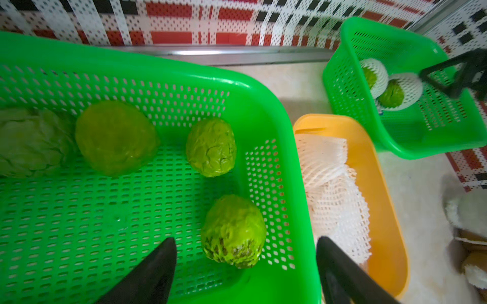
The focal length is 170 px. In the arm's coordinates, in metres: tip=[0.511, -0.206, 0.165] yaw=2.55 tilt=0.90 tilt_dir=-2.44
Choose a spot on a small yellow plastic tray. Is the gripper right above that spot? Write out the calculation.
Small yellow plastic tray: pixel (382, 184)
Spot straight below the gripper: (219, 237)
Gap right in the image ≈ 0.257 m
Gap up in the image ≈ 0.063 m
Image right, in the arm's axes = (cos(yaw), sin(yaw)) = (cos(2.55), sin(2.55)) = (-0.830, 0.558)
Image up, in the arm's axes = (-sin(yaw), cos(yaw)) = (-0.558, -0.830)
Move = gap right * image right + gap up * image up = 0.257 * (-0.830, 0.558) + 0.063 * (-0.558, -0.830) = (-0.248, 0.091) m
Goal = tip + move = (0.511, -0.206) + (-0.248, 0.091) = (0.263, -0.115) m
Length of the move = sqrt((-0.248)^2 + 0.091^2) = 0.264 m
Lined up (within 0.02 m)? 0.264 >= 0.02, so no
